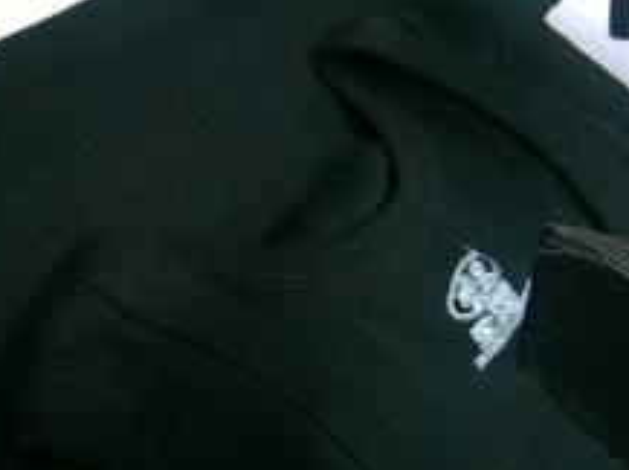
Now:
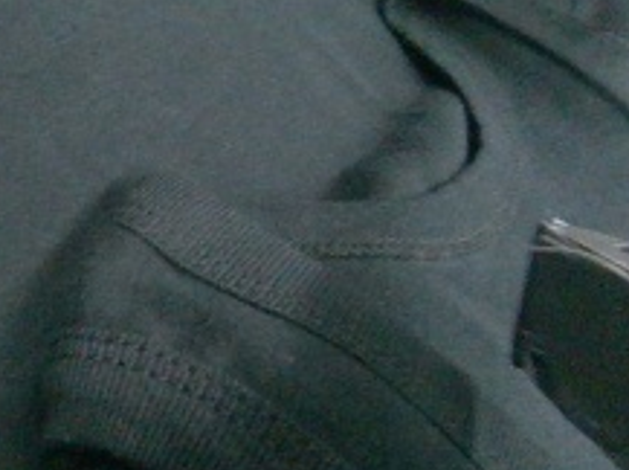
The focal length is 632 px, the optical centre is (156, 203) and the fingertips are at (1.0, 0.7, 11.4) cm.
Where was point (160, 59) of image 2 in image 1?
[120, 135]
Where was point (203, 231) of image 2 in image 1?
[143, 279]
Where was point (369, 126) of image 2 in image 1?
[304, 177]
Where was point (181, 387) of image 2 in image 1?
[113, 402]
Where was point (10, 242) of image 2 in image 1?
out of view
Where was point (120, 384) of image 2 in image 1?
[69, 401]
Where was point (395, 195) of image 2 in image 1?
[314, 238]
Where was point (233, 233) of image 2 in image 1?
[167, 280]
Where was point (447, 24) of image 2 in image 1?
[378, 80]
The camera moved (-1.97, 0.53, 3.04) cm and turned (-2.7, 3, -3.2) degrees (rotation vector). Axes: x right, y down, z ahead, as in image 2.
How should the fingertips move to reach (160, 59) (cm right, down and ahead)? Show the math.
Match in image 1: (120, 135)
Lens distortion: small
Corrected for the turn = (120, 135) rotated by (2.7, -3, 3.2) degrees = (91, 101)
Disparity in x = 91 − 160 = -69 px
Pixels from centre = 91 − 156 = -65 px
Depth = (focal length × move right − pixels from centre × move ahead) / disparity = (632 × (-1.97) − (-65) × 3.04) / (-69) = (-1245.04 − (-197.6)) / (-69) = -1047.44 / (-69) = 15.2 cm
Right of the camera = (x − centre x) × depth / focal length = (160 − 156) × 15.2 / 632 = 0.1 cm
Down from the camera = (y − centre y) × depth / focal length = (59 − 203) × 15.2 / 632 = -3.5 cm
Offset = (right, down, depth) − fingertips = (0.1, -3.5, 15.2) − (1.0, 0.7, 11.4) = (-0.9, -4.2, 3.8) cm
Between the fingers? no
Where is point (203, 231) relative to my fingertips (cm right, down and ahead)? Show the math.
Match in image 1: (143, 279)
Lens distortion: small
Corrected for the turn = (143, 279) rotated by (2.7, -3, 3.2) degrees = (107, 247)
Disparity in x = 107 − 203 = -96 px
Pixels from centre = 107 − 156 = -49 px
Depth = (focal length × move right − pixels from centre × move ahead) / disparity = (632 × (-1.97) − (-49) × 3.04) / (-96) = (-1245.04 − (-148.96)) / (-96) = -1096.08 / (-96) = 11.4 cm
Right of the camera = (x − centre x) × depth / focal length = (203 − 156) × 11.4 / 632 = 0.8 cm
Down from the camera = (y − centre y) × depth / focal length = (231 − 203) × 11.4 / 632 = 0.5 cm
Offset = (right, down, depth) − fingertips = (0.8, 0.5, 11.4) − (1.0, 0.7, 11.4) = (-0.2, -0.2, 0.0) cm
Between the fingers? yes
